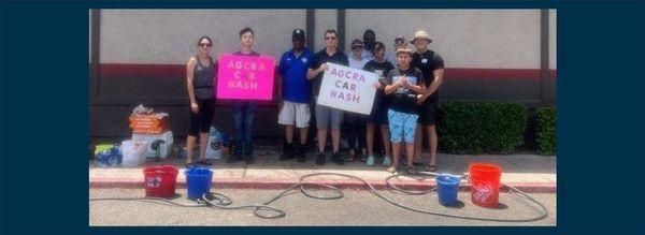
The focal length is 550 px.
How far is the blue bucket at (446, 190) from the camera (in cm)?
625.4
